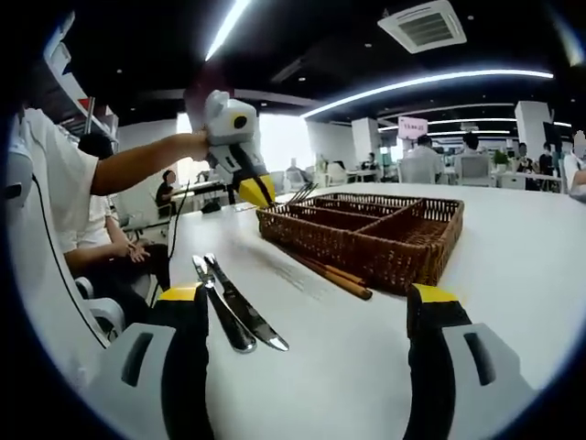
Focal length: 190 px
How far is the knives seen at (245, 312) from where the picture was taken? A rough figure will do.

153mm

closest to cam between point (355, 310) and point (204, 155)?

point (355, 310)

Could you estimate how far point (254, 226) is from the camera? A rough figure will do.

455mm

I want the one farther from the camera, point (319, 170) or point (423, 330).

point (319, 170)

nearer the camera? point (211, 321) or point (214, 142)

point (211, 321)

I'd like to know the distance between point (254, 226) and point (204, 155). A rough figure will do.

215mm

